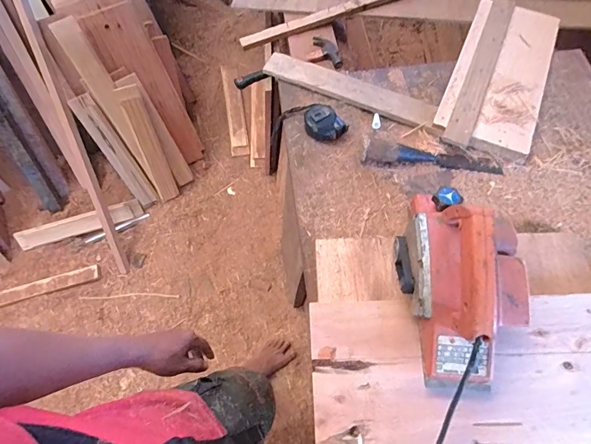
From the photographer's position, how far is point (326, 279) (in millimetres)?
582

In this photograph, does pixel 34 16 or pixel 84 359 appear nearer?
pixel 84 359

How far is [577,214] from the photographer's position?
657mm

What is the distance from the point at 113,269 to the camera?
5.276 ft

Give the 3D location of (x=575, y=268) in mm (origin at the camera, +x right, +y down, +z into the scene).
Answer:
(423, 70, 596)

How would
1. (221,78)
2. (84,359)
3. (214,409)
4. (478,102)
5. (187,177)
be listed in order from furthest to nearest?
(221,78) → (187,177) → (478,102) → (214,409) → (84,359)

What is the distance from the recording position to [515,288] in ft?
1.551

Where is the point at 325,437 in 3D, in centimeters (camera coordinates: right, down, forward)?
(3.5, 25.5, 46.9)

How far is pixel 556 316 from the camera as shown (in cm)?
53.2

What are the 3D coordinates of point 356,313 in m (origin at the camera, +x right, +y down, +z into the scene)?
(0.082, 0.124, 0.537)

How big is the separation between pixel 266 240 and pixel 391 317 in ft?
3.874

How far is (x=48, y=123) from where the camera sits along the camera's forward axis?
161.5 centimetres

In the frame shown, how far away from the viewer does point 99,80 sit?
4.659 feet

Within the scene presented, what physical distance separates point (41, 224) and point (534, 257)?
188.8 centimetres

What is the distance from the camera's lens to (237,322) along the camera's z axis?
150.2 centimetres

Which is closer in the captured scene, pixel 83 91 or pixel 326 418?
pixel 326 418

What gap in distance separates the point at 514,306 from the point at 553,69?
608 millimetres

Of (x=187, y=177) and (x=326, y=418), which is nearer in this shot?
(x=326, y=418)

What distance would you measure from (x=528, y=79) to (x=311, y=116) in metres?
0.457

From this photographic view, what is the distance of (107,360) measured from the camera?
499mm

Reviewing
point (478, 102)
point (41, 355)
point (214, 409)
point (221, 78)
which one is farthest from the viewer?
point (221, 78)

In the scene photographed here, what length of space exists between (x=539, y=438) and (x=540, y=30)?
0.835 meters

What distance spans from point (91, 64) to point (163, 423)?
1.352 metres
